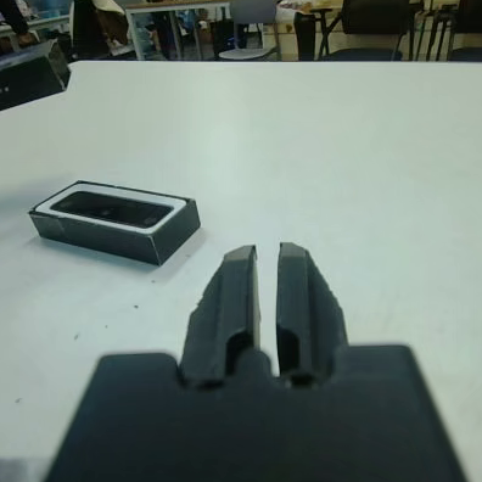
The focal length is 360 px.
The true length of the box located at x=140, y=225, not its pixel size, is 10.9 cm.
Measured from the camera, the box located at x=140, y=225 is 22.2 cm away.
